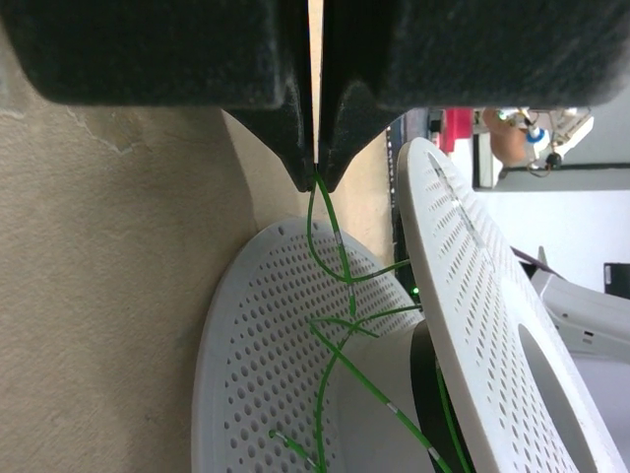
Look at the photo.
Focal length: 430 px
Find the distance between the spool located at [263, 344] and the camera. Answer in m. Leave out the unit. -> 0.131
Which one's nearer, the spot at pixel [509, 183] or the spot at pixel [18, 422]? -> spot at pixel [18, 422]
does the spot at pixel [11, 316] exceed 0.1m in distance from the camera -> no
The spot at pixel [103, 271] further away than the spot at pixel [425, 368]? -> no
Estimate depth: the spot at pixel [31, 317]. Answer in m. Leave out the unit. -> 0.074
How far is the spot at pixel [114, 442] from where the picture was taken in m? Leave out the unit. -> 0.093
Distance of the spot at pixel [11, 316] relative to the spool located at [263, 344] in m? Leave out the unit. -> 0.072
